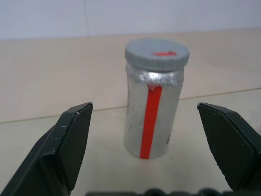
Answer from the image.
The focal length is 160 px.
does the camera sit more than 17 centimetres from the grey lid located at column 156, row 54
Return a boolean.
false

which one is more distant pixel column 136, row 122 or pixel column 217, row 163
pixel column 136, row 122

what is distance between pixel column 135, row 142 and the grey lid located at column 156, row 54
8.4 centimetres

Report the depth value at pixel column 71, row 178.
6.8 centimetres

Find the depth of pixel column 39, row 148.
6.0 centimetres

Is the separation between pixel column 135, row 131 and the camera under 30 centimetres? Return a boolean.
true

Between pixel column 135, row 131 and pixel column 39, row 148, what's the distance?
9.7 centimetres

